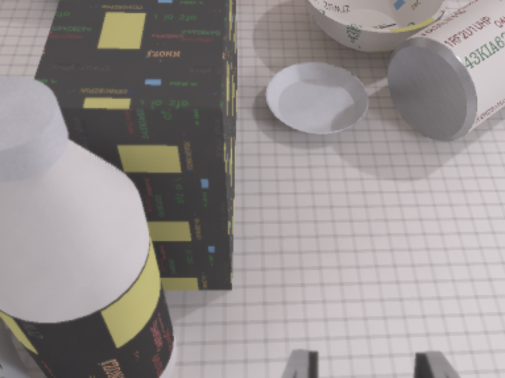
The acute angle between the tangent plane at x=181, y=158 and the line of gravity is 0°.
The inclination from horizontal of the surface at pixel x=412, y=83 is 90°.
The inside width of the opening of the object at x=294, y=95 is 0.07 metres.
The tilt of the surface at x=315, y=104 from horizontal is 0°.
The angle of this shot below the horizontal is 51°.
